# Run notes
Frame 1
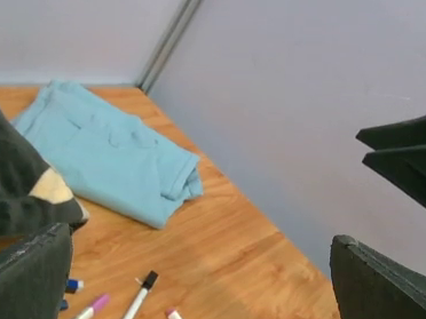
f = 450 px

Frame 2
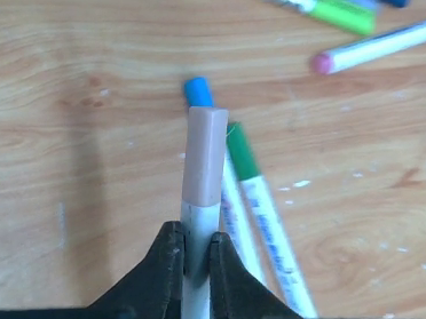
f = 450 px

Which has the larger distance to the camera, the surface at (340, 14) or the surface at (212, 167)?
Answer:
surface at (340, 14)
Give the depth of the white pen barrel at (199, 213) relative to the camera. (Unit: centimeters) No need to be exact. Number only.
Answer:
14
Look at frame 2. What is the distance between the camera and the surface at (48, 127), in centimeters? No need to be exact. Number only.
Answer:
22
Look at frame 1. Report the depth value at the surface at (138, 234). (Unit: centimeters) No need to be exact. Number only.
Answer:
63
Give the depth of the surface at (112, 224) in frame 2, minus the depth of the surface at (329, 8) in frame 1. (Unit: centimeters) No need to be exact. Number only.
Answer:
-62
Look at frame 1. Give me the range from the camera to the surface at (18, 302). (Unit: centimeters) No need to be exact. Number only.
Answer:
11
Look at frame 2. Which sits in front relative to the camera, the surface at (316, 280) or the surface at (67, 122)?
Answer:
surface at (67, 122)
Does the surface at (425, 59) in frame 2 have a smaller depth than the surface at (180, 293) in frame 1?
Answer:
Yep.
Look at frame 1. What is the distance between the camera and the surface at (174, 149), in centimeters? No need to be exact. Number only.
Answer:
81
